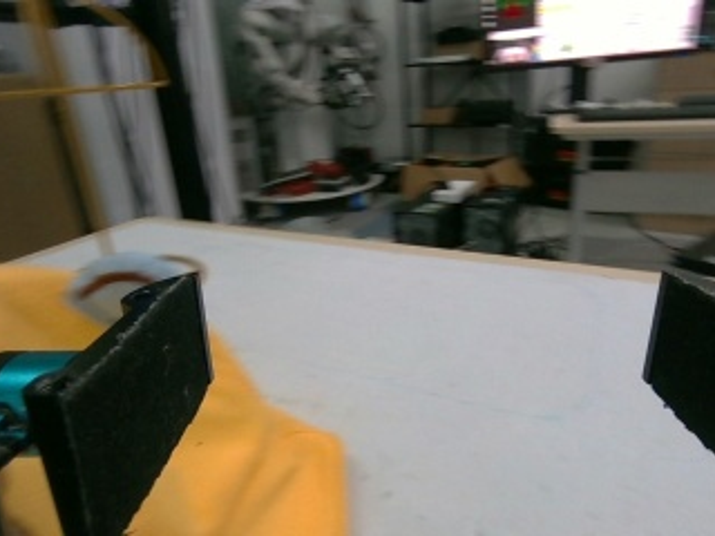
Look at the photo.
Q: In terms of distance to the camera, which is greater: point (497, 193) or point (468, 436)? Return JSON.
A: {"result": "point (497, 193)"}
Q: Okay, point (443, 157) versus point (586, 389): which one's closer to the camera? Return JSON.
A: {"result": "point (586, 389)"}
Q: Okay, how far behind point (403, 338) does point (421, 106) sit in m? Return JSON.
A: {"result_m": 3.01}
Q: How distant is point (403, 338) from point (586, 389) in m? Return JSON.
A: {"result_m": 0.12}
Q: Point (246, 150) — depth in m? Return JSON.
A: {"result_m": 3.07}
